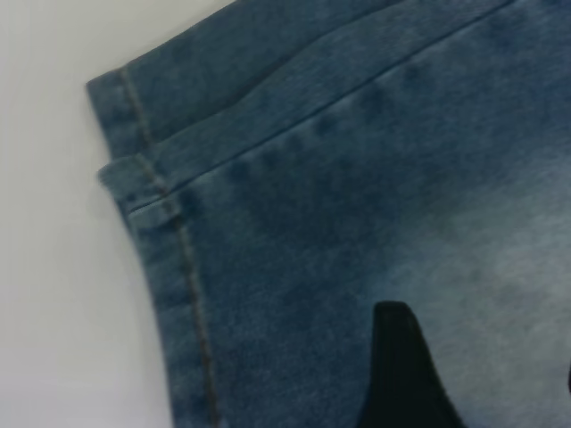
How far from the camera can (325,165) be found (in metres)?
0.201

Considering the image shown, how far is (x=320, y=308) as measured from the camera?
201mm

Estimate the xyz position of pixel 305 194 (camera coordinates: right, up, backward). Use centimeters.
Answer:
(0.5, 0.9, -20.2)

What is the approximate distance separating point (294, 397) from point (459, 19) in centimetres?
14.9

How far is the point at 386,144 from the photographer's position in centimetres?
19.8

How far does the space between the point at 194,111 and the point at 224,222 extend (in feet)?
0.149

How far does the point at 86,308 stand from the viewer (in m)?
0.221

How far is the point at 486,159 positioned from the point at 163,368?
0.147 m

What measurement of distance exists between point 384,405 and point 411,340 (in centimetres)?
2.3

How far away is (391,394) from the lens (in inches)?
3.41

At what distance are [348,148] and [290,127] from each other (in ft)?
0.075

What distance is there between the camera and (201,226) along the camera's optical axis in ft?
0.677

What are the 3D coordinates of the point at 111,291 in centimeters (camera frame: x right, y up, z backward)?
(-7.2, -2.9, -22.1)

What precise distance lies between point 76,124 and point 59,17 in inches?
1.73

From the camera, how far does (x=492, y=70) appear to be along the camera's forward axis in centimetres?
19.4

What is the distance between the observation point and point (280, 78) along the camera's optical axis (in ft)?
0.669

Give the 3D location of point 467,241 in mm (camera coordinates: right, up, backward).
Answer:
(62, -7, -194)

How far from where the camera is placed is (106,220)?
0.727 feet
